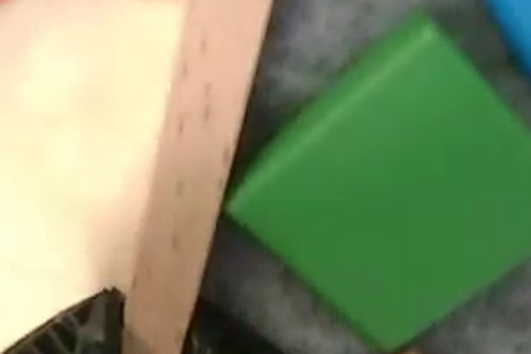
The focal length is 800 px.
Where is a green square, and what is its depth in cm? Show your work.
Pixel: (406, 188)
Endpoints: (307, 282), (505, 105)
Size in pixels = sqrt((505 - 307)^2 + (282 - 105)^2) = 266 px
Physical size: about 3.4 cm
Distance from the camera = focal length * physical size / size in pixels = 800 * 3.4 / 266 = 10.2 cm
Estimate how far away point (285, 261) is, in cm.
10.8
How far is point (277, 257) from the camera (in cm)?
11.9
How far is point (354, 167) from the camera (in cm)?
10.1
